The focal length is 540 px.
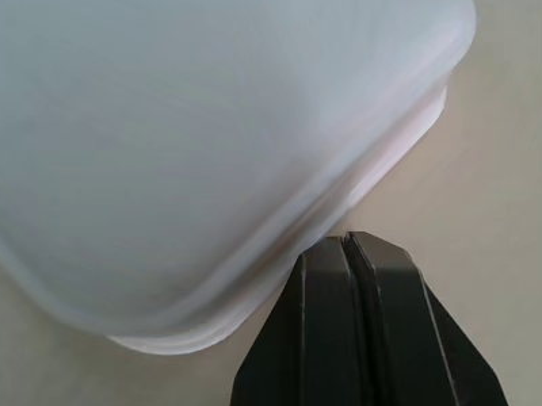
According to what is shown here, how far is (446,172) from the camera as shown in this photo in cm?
10.2

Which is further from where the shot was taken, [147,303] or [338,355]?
[147,303]

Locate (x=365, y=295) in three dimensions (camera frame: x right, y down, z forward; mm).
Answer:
(12, 12, 68)

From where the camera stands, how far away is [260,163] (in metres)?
0.089

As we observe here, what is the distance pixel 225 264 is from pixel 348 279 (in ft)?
0.070

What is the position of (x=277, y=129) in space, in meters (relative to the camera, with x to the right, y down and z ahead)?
(0.001, -0.012, 0.091)

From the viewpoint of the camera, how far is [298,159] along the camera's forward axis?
0.295 feet

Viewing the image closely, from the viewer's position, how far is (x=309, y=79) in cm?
9.5

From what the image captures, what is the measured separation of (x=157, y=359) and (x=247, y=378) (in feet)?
0.098

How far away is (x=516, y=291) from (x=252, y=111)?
60 millimetres

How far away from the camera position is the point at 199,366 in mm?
86

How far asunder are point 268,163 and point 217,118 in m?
0.012

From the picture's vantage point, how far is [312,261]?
0.077 m

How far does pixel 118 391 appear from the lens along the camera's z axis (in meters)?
0.089

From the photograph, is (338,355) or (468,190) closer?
(338,355)

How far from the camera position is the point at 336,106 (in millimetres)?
94

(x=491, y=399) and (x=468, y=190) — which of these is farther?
(x=468, y=190)

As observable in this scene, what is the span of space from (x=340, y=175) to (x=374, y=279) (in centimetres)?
2.8

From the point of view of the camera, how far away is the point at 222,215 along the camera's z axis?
0.085 m

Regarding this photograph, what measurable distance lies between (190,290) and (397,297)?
3.3 cm

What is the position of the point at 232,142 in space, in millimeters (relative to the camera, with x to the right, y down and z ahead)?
(-6, -10, 90)
